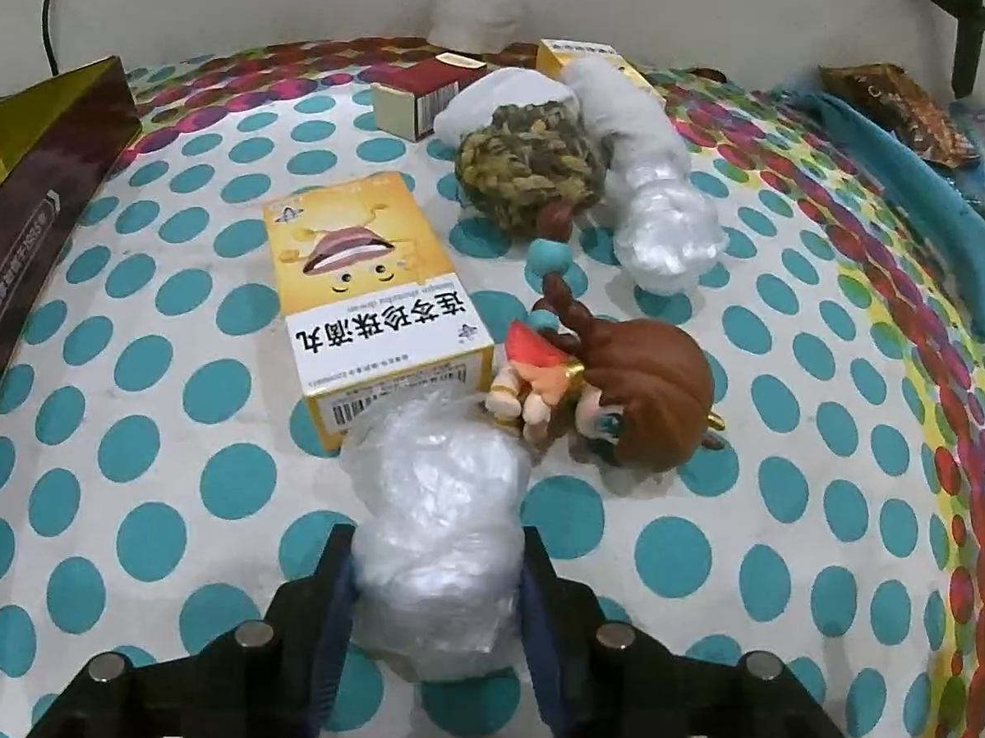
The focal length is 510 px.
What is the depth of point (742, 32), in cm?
28.2
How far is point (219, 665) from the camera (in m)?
0.07
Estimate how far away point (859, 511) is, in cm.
13.3
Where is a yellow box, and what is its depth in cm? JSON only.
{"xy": [380, 313], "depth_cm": 13.3}
